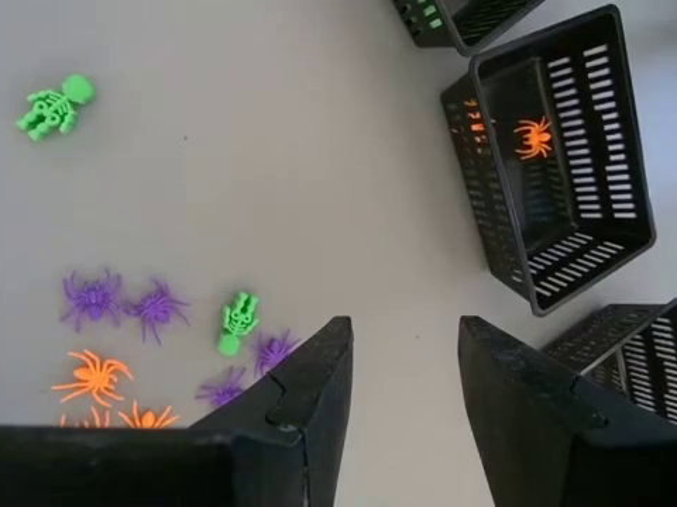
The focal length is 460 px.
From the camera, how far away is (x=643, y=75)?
1.139 ft

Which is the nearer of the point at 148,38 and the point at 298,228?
the point at 148,38

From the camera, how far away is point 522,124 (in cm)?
31.1

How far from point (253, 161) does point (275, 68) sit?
0.166ft

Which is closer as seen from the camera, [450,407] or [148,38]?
[148,38]

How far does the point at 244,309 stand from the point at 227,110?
0.350 feet

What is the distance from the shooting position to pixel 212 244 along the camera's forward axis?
0.25m

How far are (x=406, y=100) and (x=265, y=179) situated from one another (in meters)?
0.10

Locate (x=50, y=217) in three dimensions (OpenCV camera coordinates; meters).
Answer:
(-0.135, -0.017, 0.216)

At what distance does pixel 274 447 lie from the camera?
0.160ft

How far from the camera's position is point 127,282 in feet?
0.76

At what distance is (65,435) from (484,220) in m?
0.28

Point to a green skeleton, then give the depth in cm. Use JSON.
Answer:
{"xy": [234, 323], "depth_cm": 25.2}

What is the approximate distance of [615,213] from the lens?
311mm

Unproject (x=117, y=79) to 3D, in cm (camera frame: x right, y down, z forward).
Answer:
(-10.4, -8.2, 21.8)

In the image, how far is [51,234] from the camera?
8.54 inches

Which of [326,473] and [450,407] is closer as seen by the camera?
[326,473]

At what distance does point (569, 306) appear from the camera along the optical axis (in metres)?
0.35
